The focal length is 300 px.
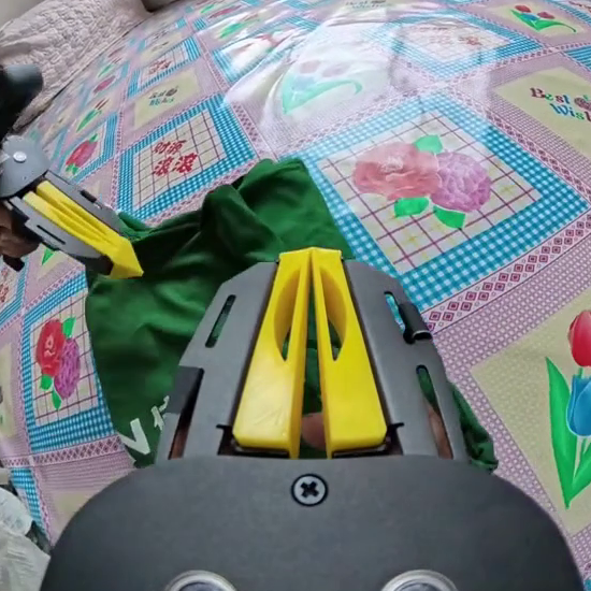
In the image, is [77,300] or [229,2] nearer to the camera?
[77,300]

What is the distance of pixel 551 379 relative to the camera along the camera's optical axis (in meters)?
0.219

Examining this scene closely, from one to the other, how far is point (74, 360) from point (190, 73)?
803 millimetres

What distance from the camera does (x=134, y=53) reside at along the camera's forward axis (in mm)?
1082

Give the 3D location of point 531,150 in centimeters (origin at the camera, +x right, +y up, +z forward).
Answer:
(32.4, 19.1, 30.1)

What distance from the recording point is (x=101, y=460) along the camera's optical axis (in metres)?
0.348

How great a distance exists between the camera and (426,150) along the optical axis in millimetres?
357

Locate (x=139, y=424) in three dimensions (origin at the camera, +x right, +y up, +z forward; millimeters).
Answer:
(-177, -149, 303)

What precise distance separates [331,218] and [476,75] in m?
0.402

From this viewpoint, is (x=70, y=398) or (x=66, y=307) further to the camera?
(x=66, y=307)

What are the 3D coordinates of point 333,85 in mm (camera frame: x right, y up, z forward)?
(67, 390, 472)

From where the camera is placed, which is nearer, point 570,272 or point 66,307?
point 570,272

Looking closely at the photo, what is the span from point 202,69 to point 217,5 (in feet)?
2.802

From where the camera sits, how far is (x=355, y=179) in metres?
0.376

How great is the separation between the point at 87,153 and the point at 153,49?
2.325 ft

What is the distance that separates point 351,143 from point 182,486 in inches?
17.74

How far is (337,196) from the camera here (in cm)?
37.5

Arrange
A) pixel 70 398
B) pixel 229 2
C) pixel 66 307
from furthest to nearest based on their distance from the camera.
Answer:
1. pixel 229 2
2. pixel 66 307
3. pixel 70 398

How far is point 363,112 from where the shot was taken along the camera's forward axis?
42.0 cm

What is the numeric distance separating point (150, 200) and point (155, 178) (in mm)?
59

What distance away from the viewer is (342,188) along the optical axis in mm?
377

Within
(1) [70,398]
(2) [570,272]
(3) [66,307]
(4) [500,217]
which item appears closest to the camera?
(2) [570,272]

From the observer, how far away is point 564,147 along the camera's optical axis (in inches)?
11.08
